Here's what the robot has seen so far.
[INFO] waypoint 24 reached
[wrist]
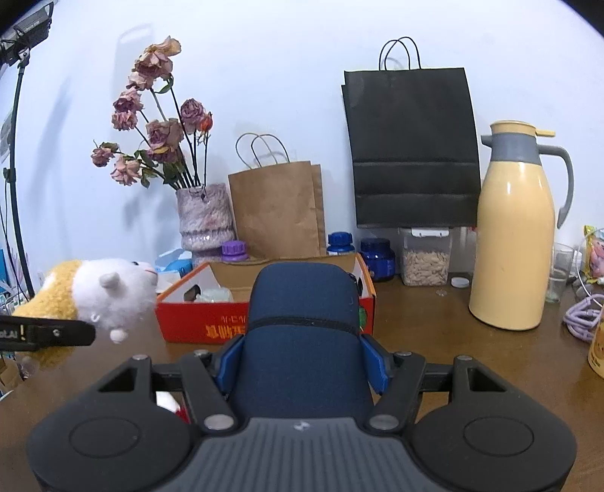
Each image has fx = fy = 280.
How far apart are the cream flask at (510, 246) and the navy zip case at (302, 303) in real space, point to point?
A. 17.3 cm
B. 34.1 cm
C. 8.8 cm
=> B.
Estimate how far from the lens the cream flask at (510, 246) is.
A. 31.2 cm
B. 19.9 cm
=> A.
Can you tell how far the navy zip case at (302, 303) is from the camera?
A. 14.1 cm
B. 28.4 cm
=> A.
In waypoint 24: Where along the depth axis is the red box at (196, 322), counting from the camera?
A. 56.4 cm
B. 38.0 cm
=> B.
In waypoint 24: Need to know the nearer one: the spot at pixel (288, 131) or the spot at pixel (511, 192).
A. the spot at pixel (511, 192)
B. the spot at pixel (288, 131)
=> A.
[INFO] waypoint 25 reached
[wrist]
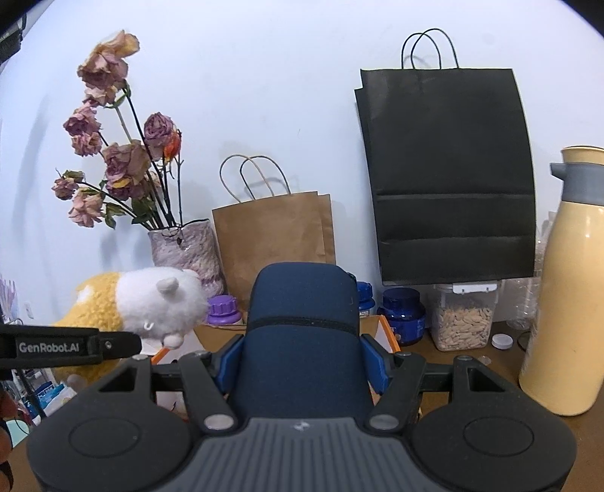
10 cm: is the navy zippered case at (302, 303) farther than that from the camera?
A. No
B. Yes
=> B.
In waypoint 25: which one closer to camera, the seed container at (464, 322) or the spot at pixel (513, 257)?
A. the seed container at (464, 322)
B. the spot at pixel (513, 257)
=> B.
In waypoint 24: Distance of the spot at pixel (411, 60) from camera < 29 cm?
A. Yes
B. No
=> B.
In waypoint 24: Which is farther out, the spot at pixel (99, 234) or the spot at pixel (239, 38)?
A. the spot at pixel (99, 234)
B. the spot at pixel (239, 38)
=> A.
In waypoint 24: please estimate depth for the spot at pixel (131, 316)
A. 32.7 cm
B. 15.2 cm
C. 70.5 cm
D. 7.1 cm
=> B.
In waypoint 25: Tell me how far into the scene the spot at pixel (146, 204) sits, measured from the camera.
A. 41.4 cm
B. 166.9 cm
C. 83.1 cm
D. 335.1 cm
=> A.
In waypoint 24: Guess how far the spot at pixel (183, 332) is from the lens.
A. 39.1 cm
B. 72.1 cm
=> A.
